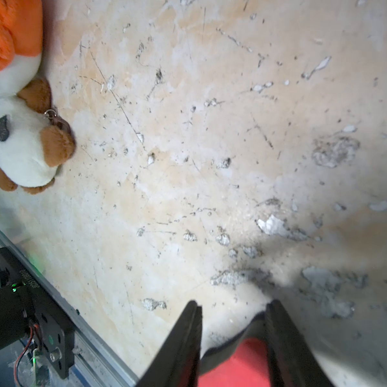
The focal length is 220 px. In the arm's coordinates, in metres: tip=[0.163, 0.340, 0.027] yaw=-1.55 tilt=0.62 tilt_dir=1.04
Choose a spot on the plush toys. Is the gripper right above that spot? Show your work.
Plush toys: pixel (21, 147)
Spot straight below the gripper: (249, 286)
Error right in the picture ≈ -0.189 m
Error up in the picture ≈ 0.067 m
Picture right, in the arm's axes = (cos(yaw), sin(yaw)) = (cos(-1.55), sin(-1.55)) = (0.021, -1.000)
Picture up, in the arm's axes = (-sin(yaw), cos(yaw)) = (1.000, 0.021)
Move = error right · picture right + error up · picture up = -0.189 · (0.021, -1.000) + 0.067 · (1.000, 0.021) = (0.063, 0.190) m
New position = tip + move = (0.163, 0.340) + (0.063, 0.190) = (0.226, 0.530) m
Length of the move = √(0.063² + 0.190²) = 0.200 m
Lined up (within 0.02 m)? 0.200 ≥ 0.02, so no
